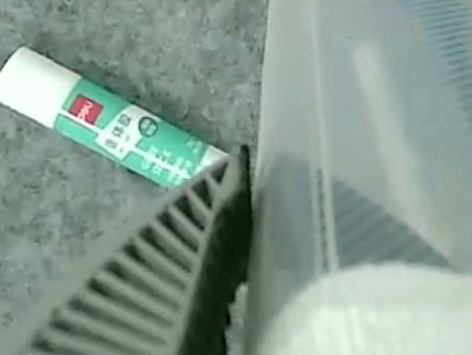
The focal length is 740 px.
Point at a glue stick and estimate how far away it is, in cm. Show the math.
Position in the image: (104, 127)
Edge pixels: (93, 150), (119, 98)
Span in pixels = sqrt((119 - 93)^2 + (150 - 98)^2) = 58 px
Physical span ≈ 1.8 cm
Distance = focal length * physical span / span in pixels = 740 * 1.8 / 58 = 23.0 cm
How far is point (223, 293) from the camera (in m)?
0.110
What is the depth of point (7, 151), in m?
0.252
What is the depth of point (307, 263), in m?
0.108
